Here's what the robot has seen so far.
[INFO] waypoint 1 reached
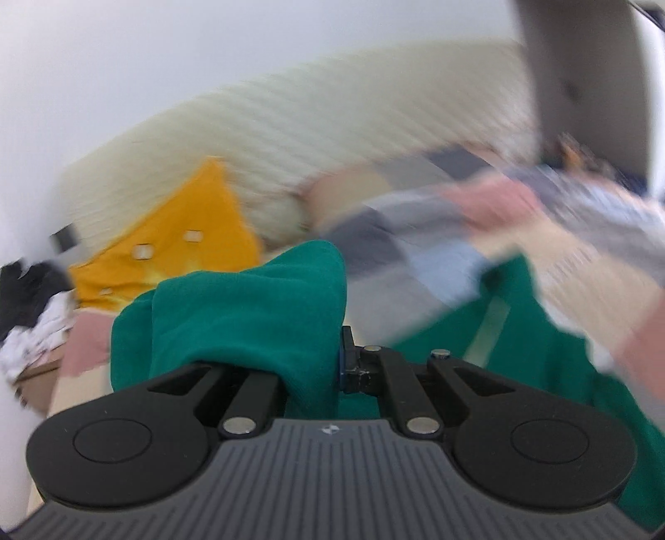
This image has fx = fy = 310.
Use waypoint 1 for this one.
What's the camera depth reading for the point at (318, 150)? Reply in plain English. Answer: The camera is 87.9 centimetres from the point at (318, 150).
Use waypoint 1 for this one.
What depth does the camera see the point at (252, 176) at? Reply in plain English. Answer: Roughly 86.8 centimetres.
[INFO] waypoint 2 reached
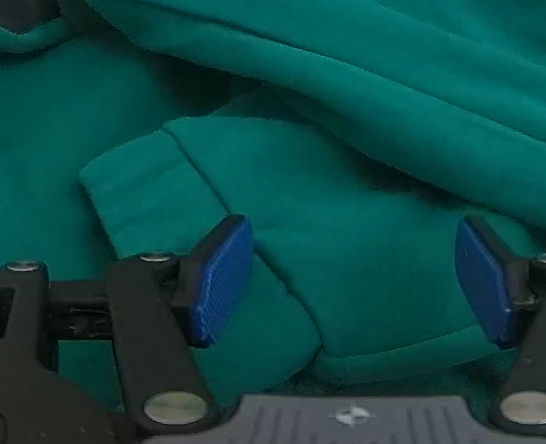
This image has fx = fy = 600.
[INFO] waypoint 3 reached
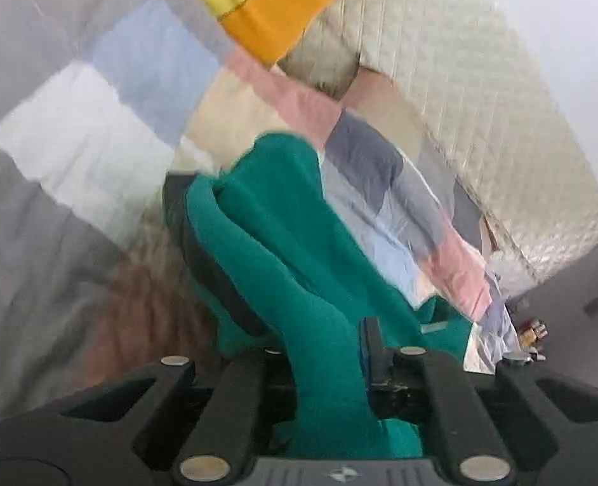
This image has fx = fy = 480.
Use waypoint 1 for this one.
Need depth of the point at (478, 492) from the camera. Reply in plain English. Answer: Depth: 3.8 centimetres.
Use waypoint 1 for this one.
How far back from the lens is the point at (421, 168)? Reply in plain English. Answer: It's about 84.2 centimetres away.
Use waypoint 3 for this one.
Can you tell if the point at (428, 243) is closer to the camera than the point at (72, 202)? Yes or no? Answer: No
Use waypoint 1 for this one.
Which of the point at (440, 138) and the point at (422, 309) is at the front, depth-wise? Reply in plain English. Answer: I'd say the point at (422, 309).
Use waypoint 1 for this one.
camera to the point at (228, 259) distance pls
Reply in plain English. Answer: It's roughly 76.2 centimetres from the lens.
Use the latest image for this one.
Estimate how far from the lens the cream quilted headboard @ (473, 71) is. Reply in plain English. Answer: Estimated at 111.9 centimetres.
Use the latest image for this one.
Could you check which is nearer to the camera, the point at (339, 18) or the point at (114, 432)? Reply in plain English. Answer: Should be the point at (114, 432).
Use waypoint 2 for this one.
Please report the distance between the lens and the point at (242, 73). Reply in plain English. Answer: That's 22.7 centimetres.
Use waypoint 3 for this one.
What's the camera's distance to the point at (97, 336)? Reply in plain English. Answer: Approximately 32.0 centimetres.
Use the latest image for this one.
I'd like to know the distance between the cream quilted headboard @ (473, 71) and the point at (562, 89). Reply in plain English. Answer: Estimated: 30.2 centimetres.
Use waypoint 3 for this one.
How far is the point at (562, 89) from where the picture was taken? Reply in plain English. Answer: Around 116.7 centimetres.
